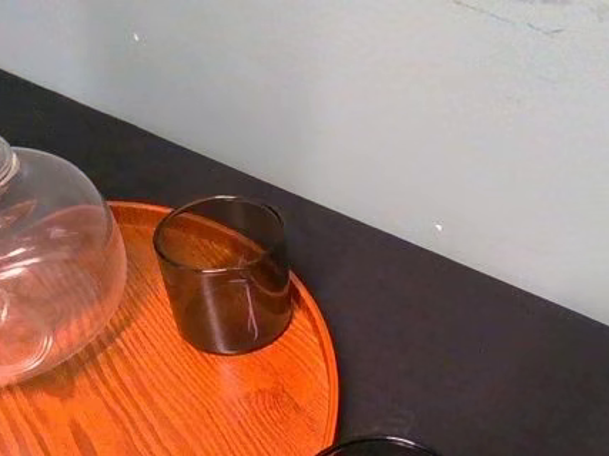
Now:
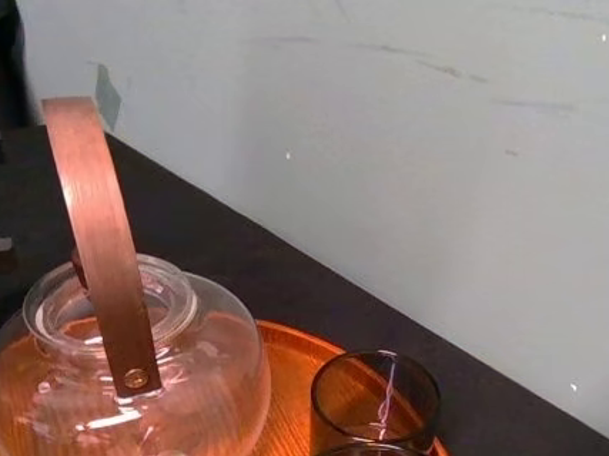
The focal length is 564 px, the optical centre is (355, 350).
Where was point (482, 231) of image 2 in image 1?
[328, 79]
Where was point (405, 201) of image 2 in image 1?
[253, 62]
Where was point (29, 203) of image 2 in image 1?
out of view
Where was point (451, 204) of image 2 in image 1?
[295, 55]
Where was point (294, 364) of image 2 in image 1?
hidden
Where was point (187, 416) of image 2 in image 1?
[22, 274]
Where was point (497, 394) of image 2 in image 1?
[366, 244]
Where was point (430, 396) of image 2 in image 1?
[277, 234]
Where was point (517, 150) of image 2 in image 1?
out of view
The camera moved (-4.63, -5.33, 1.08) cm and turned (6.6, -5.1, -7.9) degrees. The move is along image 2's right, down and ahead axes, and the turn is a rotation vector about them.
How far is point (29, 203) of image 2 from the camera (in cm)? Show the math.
Same point in image 1: out of view, so can't triangulate
Estimated depth ≈ 55.3 cm
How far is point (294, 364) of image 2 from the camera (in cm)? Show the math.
Same point in image 1: hidden, so can't triangulate
Estimated depth ≈ 38.2 cm
